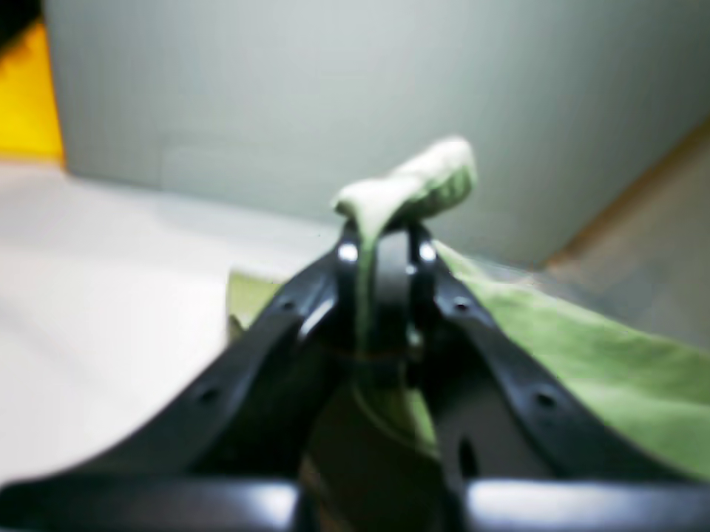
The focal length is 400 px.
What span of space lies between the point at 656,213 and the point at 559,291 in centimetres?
20.1

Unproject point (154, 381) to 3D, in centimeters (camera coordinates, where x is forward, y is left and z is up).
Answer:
(38.4, 18.7, -10.9)

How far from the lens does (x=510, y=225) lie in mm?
628

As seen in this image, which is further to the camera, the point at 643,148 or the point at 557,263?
the point at 557,263

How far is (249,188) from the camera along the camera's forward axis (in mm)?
548

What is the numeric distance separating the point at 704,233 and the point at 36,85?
103.9cm

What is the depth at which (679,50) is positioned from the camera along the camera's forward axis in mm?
419

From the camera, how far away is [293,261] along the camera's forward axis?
0.54 m

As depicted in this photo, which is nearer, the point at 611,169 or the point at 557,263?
the point at 611,169

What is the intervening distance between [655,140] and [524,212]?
0.618ft

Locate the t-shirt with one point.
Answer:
(634, 383)

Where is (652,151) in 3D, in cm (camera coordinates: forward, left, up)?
(52.8, -40.9, 15.8)

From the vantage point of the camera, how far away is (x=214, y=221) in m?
0.55

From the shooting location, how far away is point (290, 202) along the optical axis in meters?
0.57

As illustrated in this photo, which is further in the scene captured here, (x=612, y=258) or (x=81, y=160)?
(x=612, y=258)

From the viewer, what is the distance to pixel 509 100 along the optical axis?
459 mm

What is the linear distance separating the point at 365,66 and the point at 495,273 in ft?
1.37

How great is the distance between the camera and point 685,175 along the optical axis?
1.990 feet
